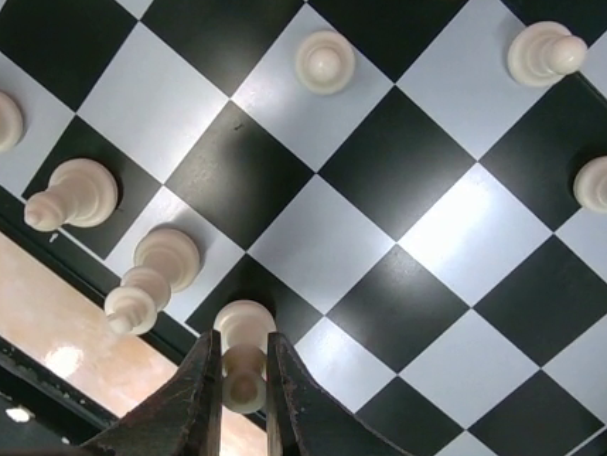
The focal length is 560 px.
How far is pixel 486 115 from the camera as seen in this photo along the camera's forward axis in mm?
156

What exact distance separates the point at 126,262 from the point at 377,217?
78 millimetres

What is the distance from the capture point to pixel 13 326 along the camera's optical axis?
194 millimetres

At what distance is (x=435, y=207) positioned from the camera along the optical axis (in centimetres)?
16.3

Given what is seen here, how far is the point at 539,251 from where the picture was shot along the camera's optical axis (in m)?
0.166

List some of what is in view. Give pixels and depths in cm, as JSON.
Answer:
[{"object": "pawn", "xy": [326, 61], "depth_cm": 13.1}]

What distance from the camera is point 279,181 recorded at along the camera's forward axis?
0.161 metres

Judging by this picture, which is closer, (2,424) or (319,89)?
(319,89)

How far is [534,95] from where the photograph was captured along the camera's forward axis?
6.08 inches

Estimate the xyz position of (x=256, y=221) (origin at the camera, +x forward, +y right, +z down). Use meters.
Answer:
(0.165, -0.014, -0.002)

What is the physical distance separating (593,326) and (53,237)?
0.553ft

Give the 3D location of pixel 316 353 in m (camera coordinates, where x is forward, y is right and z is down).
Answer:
(0.177, 0.004, 0.040)

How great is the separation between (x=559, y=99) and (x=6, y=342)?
0.652 ft

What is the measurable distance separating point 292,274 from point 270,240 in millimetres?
12

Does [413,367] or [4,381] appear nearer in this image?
[413,367]

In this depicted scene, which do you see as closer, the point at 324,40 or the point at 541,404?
the point at 324,40

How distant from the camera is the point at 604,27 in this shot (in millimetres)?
150

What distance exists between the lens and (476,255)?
0.548ft
